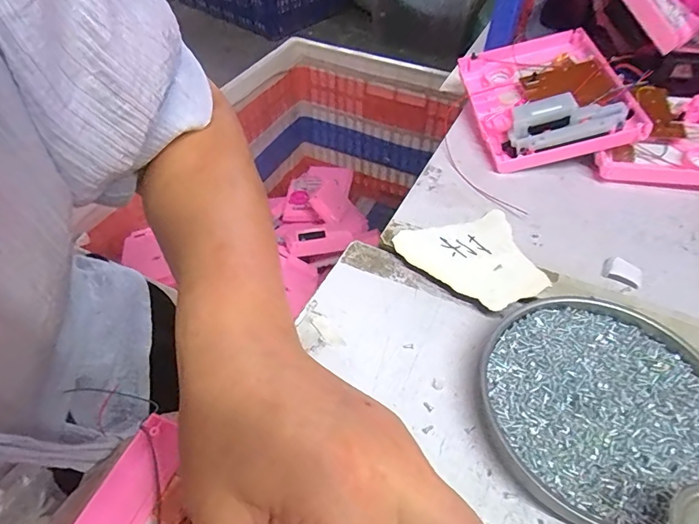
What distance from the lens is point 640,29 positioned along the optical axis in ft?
1.43

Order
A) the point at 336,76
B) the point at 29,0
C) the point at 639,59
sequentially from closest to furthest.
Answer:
the point at 29,0
the point at 639,59
the point at 336,76

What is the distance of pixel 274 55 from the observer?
1.26 meters

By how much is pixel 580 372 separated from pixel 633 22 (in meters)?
0.36

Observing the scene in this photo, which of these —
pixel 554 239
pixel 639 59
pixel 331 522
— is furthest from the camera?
pixel 639 59

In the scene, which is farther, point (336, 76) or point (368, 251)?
point (336, 76)

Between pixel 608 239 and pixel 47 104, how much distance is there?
374 mm

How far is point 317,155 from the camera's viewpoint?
140.9cm

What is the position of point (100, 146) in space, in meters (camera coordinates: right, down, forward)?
(-0.130, -0.060, 0.239)

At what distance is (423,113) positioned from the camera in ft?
3.79

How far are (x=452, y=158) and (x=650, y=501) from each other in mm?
300

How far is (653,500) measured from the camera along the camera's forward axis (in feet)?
0.75

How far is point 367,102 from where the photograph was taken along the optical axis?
1.22 m

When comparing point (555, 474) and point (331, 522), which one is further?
point (555, 474)

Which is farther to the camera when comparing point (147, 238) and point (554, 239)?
point (147, 238)

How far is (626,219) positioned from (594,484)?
0.735 ft

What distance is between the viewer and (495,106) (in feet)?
1.51

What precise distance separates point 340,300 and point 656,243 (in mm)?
252

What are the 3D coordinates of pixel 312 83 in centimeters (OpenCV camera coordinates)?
(-10.2, -49.1, 126.7)

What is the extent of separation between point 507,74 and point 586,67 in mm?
74

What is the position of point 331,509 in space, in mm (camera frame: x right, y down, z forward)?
(-5, 73, 135)

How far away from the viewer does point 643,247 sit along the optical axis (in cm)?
35.5

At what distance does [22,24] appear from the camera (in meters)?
0.18
